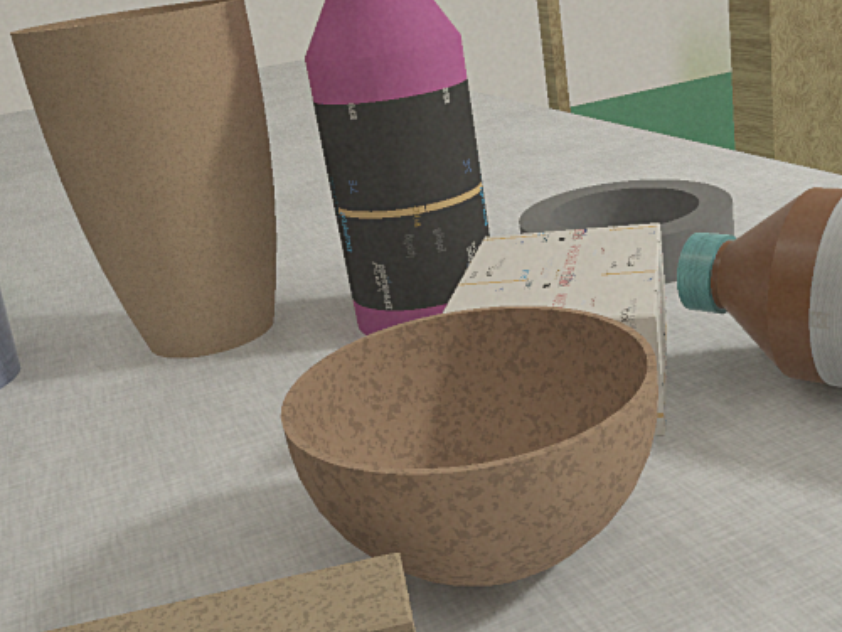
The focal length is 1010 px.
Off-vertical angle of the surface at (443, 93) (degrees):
1
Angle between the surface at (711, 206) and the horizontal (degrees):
0
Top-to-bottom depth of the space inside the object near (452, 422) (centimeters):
5
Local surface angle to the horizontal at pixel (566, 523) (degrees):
70
